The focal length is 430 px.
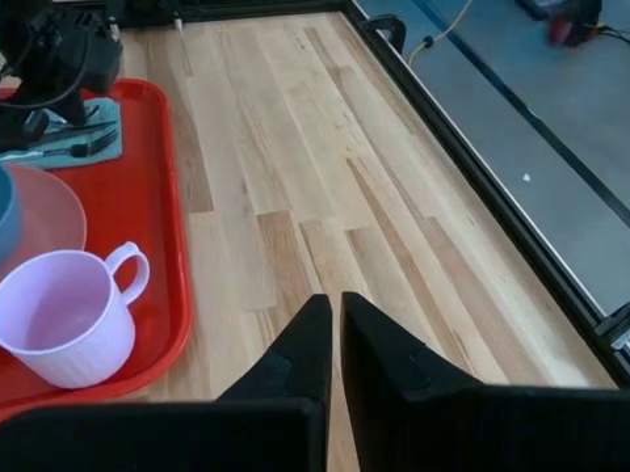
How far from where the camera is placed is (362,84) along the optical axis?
0.669m

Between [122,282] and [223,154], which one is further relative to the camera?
[223,154]

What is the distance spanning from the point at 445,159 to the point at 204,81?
36.9 cm

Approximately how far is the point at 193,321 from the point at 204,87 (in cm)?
38.6

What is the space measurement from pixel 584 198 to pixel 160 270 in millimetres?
1931

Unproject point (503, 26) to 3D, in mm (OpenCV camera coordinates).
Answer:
(1203, -1343, 2801)

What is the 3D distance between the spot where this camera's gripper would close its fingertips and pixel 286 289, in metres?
0.322

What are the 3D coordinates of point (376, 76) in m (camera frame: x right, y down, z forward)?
(0.096, -0.254, 0.688)

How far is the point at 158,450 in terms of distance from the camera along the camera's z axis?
3.6 cm

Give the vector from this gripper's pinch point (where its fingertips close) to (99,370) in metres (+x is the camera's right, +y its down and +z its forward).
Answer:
(-0.171, 0.085, 0.209)

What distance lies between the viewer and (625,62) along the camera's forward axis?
8.633 ft

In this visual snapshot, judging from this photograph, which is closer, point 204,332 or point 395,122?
point 204,332

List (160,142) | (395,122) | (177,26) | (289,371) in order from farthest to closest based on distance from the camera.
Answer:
(177,26)
(395,122)
(160,142)
(289,371)

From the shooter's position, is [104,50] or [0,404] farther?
[104,50]

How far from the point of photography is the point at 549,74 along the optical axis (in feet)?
8.137

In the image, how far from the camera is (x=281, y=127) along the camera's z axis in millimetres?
586

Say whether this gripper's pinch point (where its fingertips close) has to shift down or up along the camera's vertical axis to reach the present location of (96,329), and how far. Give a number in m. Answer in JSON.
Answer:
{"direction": "down", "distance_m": 0.046}

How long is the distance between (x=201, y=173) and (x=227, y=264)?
0.139 metres

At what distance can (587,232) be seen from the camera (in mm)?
1728

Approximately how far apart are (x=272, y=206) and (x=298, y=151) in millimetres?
103

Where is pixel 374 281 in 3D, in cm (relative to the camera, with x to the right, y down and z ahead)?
(6.1, 4.7, 44.5)

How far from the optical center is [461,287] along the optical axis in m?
0.450

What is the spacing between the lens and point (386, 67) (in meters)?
0.706

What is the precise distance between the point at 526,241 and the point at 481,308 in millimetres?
107

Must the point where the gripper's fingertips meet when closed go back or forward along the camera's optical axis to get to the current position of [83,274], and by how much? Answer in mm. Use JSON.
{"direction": "forward", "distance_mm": 221}

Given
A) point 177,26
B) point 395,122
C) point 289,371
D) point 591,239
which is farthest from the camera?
point 591,239

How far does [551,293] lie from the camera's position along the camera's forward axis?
0.455m
